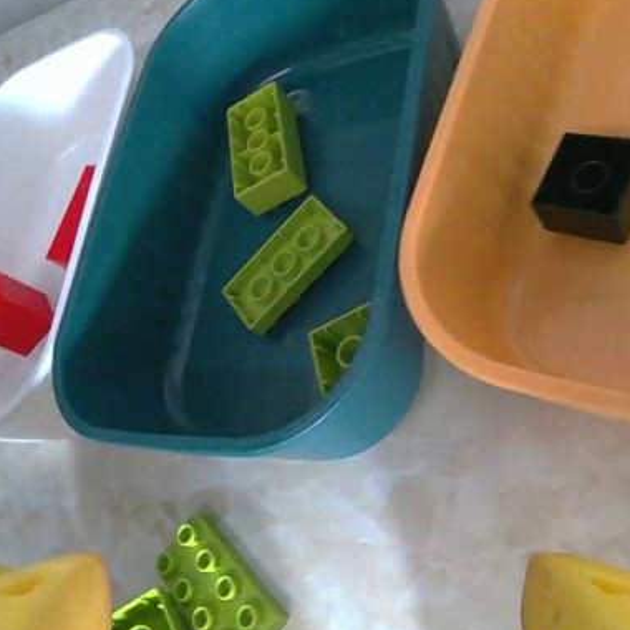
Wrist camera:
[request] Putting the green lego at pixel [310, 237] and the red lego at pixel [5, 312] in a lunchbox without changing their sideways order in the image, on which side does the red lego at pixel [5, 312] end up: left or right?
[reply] left
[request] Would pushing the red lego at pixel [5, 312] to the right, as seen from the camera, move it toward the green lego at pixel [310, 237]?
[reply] yes
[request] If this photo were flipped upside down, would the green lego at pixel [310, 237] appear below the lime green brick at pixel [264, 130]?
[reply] no
